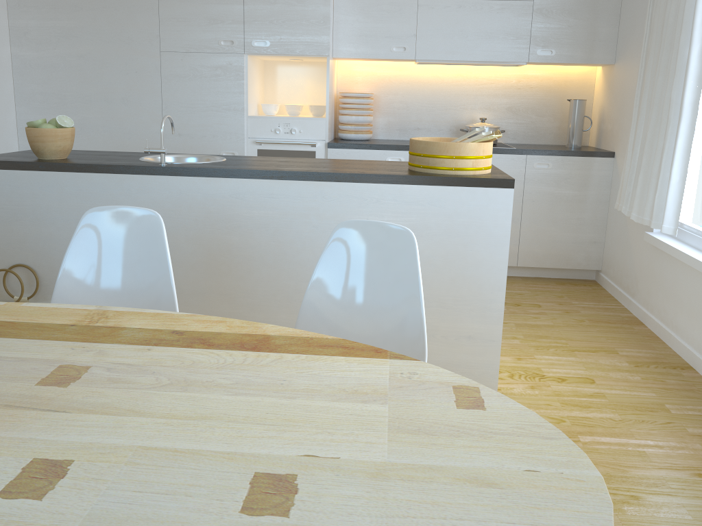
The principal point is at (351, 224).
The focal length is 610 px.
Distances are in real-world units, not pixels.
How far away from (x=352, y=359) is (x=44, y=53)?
4.08 meters

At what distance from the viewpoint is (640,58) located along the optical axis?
143 inches

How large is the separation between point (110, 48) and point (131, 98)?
38cm

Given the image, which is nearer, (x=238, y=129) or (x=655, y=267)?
(x=655, y=267)

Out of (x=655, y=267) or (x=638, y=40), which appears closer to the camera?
(x=655, y=267)

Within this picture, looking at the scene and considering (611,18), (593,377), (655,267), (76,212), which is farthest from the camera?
(611,18)

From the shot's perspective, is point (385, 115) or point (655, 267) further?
point (385, 115)

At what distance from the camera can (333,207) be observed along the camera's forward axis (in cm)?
259

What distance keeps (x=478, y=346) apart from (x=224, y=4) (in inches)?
116

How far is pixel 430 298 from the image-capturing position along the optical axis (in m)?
2.63

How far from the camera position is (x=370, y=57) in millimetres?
4384

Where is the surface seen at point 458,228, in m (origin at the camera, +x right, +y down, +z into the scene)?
(0.45, 0.02, 2.57)

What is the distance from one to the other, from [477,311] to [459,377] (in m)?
1.49

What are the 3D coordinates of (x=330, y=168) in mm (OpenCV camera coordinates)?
(-94, -254, 2719)

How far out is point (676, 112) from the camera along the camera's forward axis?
3.15 m

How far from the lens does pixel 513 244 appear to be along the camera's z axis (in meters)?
4.38

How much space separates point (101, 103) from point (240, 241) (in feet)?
7.84

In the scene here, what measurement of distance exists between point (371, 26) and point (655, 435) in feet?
10.4

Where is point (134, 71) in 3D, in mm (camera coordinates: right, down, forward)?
(-1547, -1093, 4326)

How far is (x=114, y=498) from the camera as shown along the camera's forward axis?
0.80 meters

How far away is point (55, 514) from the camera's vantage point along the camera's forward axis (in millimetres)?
769

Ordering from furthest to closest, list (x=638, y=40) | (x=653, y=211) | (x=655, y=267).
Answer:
(x=638, y=40)
(x=655, y=267)
(x=653, y=211)

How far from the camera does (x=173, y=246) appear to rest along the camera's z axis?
2.67 metres
